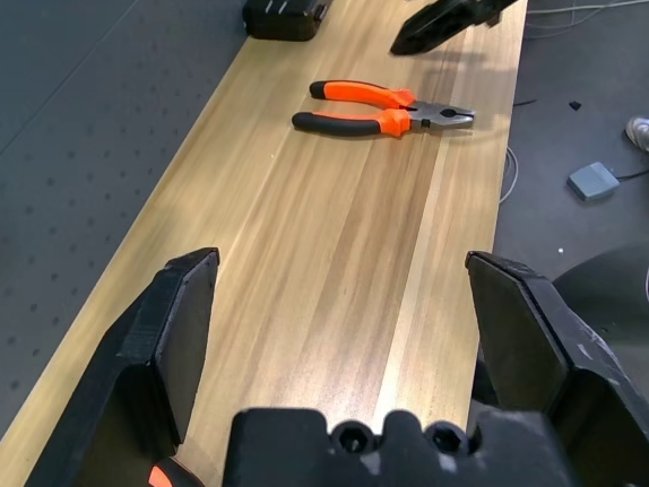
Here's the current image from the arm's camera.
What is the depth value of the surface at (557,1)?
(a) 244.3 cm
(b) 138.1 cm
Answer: (b) 138.1 cm
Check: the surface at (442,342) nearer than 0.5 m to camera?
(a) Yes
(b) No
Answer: (a) Yes
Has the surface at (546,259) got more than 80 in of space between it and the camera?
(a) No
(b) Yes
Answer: (a) No
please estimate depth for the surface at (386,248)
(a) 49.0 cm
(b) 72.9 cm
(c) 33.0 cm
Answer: (c) 33.0 cm
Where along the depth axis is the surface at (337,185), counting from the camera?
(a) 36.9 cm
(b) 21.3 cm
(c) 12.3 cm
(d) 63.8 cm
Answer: (a) 36.9 cm
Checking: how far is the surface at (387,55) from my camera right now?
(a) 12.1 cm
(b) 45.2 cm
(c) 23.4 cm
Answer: (b) 45.2 cm
